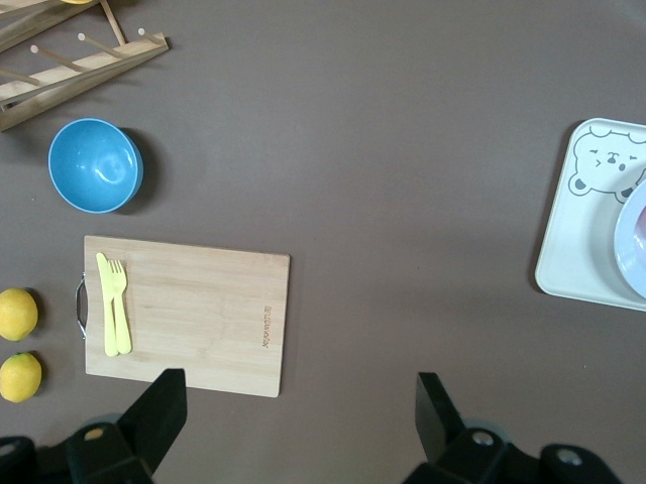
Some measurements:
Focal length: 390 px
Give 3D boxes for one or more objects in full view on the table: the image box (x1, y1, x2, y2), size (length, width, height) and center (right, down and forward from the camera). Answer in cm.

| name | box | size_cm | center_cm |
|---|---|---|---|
| blue bowl | [48, 118, 143, 214] | [12.7, 12.6, 5.0] | [-33.3, -11.2, 58.7] |

